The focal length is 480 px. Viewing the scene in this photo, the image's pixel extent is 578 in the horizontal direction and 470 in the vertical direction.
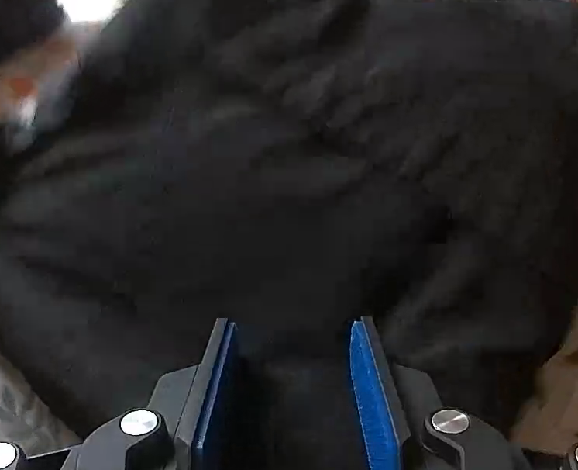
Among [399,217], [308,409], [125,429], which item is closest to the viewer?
[125,429]

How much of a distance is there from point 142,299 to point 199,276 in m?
0.020

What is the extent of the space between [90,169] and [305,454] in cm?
12.2

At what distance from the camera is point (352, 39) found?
185mm

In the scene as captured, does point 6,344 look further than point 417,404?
Yes

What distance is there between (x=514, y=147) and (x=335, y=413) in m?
0.111

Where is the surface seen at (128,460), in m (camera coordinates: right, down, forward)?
(-0.025, 0.036, 0.066)

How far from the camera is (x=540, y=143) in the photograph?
0.522 ft

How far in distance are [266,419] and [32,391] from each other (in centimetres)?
11.7

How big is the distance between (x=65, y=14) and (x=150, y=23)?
0.342m

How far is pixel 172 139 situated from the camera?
16.4 centimetres

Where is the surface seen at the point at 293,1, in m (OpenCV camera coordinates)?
(0.002, -0.103, 0.194)

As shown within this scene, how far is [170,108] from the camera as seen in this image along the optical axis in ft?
0.561

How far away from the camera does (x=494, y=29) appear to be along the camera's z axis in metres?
0.185

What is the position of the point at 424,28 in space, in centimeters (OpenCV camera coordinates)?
(5.9, -8.9, 18.7)

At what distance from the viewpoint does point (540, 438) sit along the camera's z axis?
14.5cm

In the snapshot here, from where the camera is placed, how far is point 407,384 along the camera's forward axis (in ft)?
0.293

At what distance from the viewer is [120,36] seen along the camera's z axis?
17.9cm

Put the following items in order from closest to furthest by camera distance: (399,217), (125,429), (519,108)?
1. (125,429)
2. (399,217)
3. (519,108)

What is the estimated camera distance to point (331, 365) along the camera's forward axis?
0.126 m

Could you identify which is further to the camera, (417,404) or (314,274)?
(314,274)

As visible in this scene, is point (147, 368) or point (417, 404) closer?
point (417, 404)

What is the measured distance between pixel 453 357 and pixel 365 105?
0.299 ft
